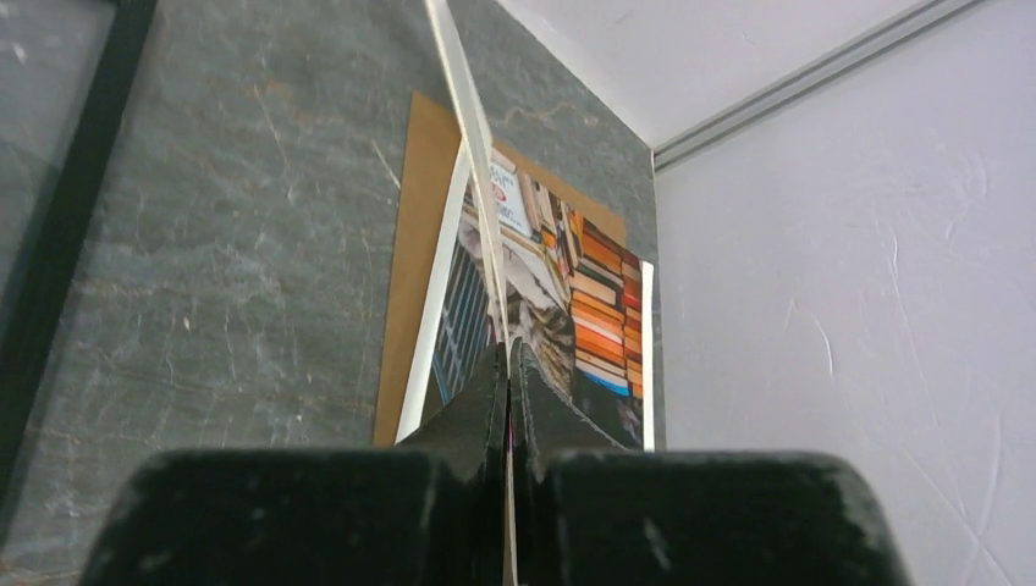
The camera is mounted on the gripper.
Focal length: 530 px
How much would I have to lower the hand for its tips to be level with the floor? About 207mm.
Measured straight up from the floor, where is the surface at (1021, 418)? About 283mm.
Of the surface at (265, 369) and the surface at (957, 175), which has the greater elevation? The surface at (957, 175).
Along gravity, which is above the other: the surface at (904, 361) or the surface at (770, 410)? The surface at (904, 361).
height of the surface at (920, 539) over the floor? About 198mm.
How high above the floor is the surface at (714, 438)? About 38mm.
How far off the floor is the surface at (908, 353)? About 225mm.
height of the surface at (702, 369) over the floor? About 26mm.
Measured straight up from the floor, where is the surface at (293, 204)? About 0mm.
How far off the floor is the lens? About 313mm.
